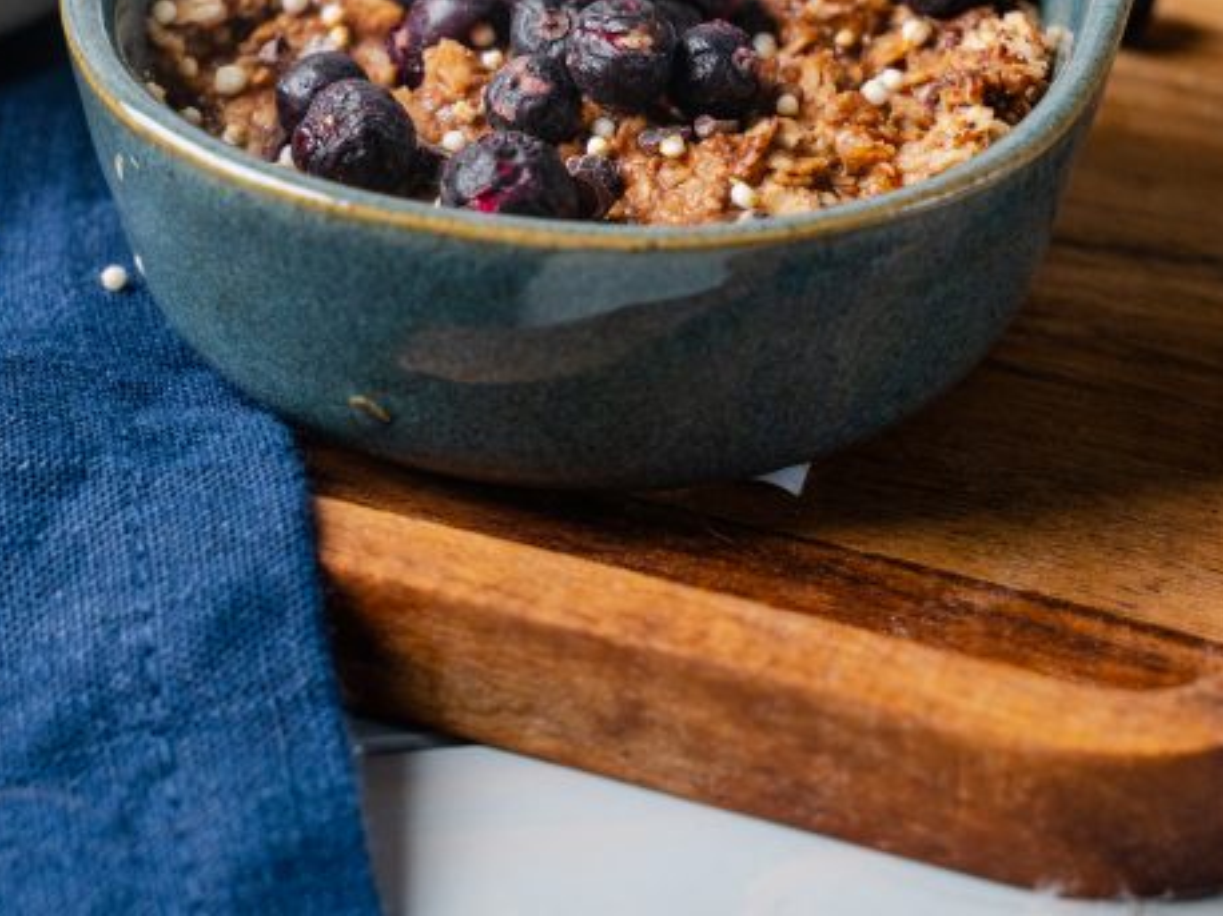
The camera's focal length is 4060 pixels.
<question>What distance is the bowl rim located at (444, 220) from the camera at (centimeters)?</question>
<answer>43.6 centimeters.</answer>
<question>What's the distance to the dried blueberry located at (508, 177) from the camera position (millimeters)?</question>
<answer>Approximately 451 millimeters.</answer>
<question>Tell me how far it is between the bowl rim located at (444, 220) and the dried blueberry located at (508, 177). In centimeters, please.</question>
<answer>Straight line: 1.7 centimeters.</answer>
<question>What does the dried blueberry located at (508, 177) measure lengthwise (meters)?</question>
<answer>My estimate is 0.015 meters.</answer>
